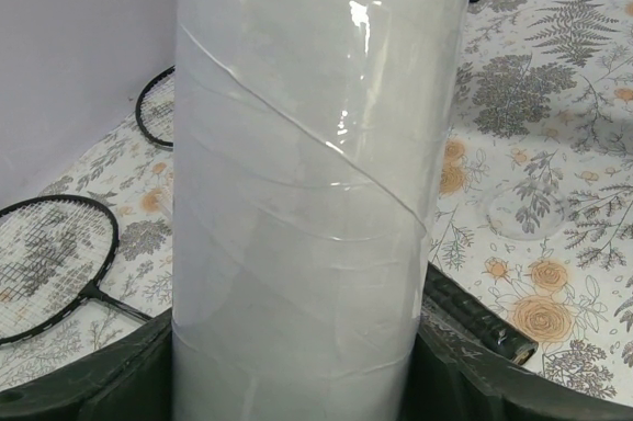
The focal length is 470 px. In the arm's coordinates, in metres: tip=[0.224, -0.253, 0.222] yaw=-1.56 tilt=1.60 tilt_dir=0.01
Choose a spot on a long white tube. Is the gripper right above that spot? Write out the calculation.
Long white tube: pixel (317, 64)
Going straight down, the gripper lands at: (298, 312)
Offset right in the image: about 0.024 m
Offset up in the image: about -0.009 m (as if seen from straight overhead; perspective puts the point's pixel above the landing spot)
Image right, in the arm's axes = (cos(yaw), sin(yaw)) = (cos(-1.56), sin(-1.56)) = (0.011, -1.000)
Image up, in the arm's axes = (-sin(yaw), cos(yaw)) = (1.000, 0.011)
Move = offset right * image right + offset up * image up = 0.024 * (0.011, -1.000) + (-0.009) * (1.000, 0.011) = (-0.009, -0.024) m
New position = tip + move = (0.224, -0.253) + (-0.009, -0.024) = (0.215, -0.277) m
Distance to move = sqrt((-0.009)^2 + (-0.024)^2) = 0.026 m
Lined up (within 0.02 m)? 0.026 >= 0.02, so no
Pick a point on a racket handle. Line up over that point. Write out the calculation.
Racket handle: pixel (91, 292)
Going straight down, the gripper lands at: (298, 312)
Offset right in the image: about -0.260 m
Offset up in the image: about 0.193 m
Image right, in the arm's axes = (cos(yaw), sin(yaw)) = (cos(-1.56), sin(-1.56)) = (0.011, -1.000)
Image up, in the arm's axes = (-sin(yaw), cos(yaw)) = (1.000, 0.011)
Move = offset right * image right + offset up * image up = -0.260 * (0.011, -1.000) + 0.193 * (1.000, 0.011) = (0.190, 0.262) m
New position = tip + move = (0.224, -0.253) + (0.190, 0.262) = (0.414, 0.009) m
Distance to move = sqrt(0.190^2 + 0.262^2) = 0.324 m
Lined up before moving (within 0.02 m)? 0.324 >= 0.02, so no
